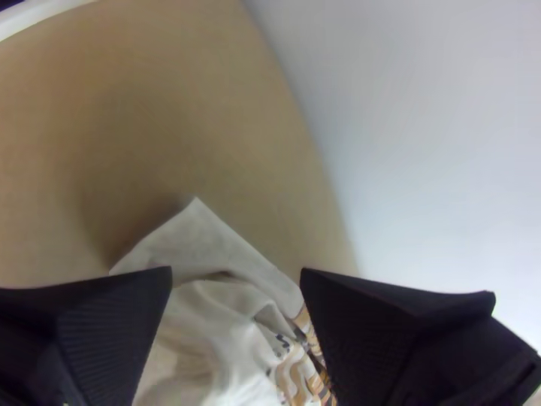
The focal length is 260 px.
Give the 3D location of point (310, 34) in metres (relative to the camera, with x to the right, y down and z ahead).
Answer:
(0.080, -0.293, 0.384)

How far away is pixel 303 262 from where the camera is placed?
0.338 meters

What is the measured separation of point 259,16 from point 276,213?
37.1 cm

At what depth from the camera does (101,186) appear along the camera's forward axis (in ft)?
0.477

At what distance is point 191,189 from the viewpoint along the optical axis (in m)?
0.205

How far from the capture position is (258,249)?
0.875 feet

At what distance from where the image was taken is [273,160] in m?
0.296

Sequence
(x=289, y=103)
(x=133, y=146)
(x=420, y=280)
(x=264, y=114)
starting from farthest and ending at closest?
1. (x=420, y=280)
2. (x=289, y=103)
3. (x=264, y=114)
4. (x=133, y=146)

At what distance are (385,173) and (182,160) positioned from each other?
425mm

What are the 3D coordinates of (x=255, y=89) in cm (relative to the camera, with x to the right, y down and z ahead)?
(-1.4, -13.2, 28.1)

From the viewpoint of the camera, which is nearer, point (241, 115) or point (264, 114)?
point (241, 115)

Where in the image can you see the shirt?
(216, 316)

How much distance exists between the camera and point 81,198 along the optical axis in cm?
13.4

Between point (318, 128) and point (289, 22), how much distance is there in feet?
0.706

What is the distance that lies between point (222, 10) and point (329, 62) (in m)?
0.227

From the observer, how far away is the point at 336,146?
1.666 feet

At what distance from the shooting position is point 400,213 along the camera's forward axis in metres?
0.529

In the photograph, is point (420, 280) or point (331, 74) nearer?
point (331, 74)
